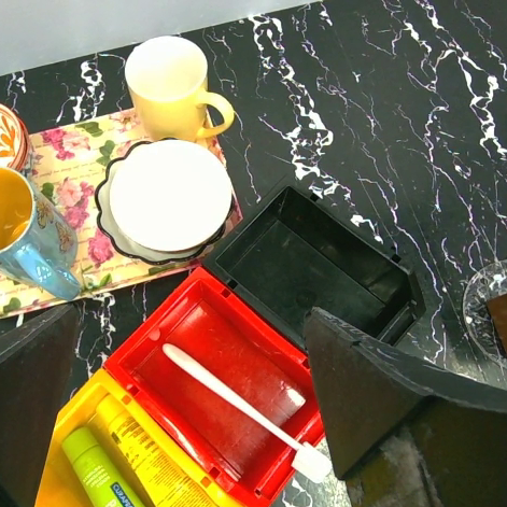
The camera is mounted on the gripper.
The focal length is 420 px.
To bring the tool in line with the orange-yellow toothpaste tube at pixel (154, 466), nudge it left.
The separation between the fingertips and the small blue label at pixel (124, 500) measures 279 millimetres.
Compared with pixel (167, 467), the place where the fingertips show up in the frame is higher.
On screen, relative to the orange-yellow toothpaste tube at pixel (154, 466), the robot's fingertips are higher.
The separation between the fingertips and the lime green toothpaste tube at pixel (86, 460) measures 286 millimetres.
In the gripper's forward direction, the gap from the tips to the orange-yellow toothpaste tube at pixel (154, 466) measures 16 millimetres.
